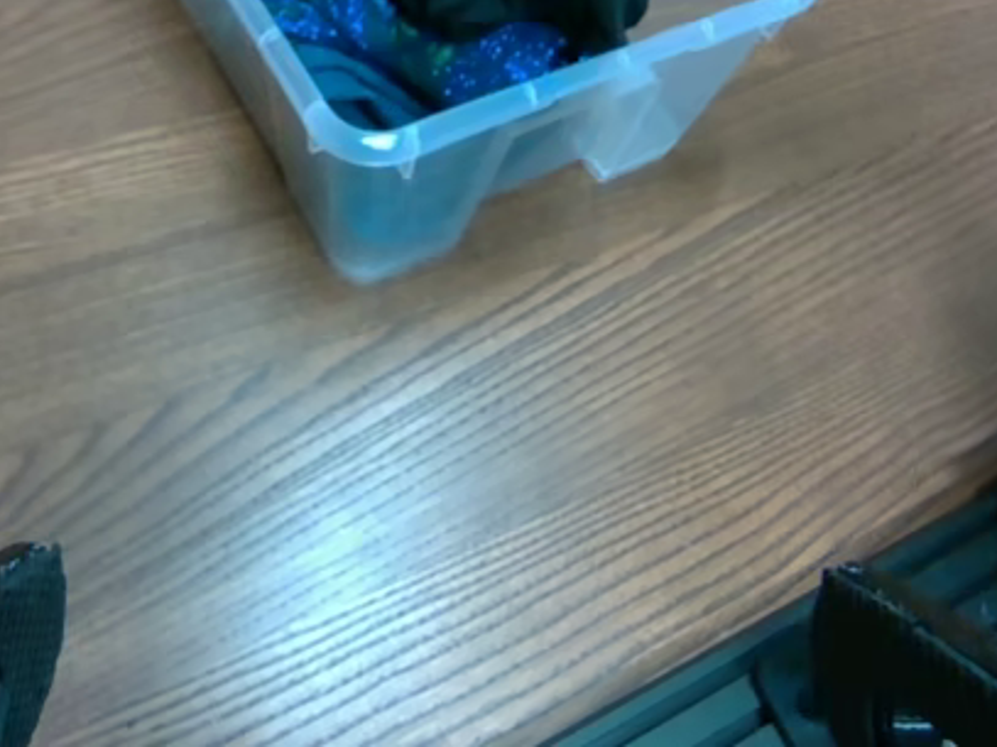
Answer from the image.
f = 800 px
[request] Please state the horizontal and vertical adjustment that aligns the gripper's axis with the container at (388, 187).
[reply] Move 0.9 inches left and 1.2 inches down.
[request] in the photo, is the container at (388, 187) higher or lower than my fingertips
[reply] The container at (388, 187) is higher in the photo.
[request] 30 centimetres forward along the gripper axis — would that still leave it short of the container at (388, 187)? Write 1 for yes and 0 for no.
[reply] 0
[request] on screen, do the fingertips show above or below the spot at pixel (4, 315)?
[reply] In the picture, the fingertips are below the spot at pixel (4, 315).
